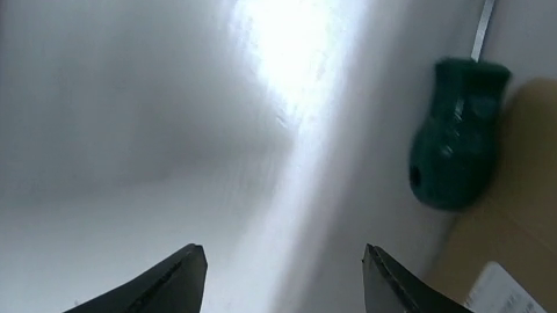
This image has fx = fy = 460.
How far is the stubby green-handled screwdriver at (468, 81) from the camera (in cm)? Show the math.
True size ≈ 2.7 cm
Edge pixels: (435, 72), (504, 91)
Size in pixels = √((504 - 435)² + (91 - 72)²) = 72 px
Distance = focal length × true size / size in pixels = 460 × 2.7 / 72 = 17.2 cm
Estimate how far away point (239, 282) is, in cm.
20.9
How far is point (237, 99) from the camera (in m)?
0.167
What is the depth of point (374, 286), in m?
0.130
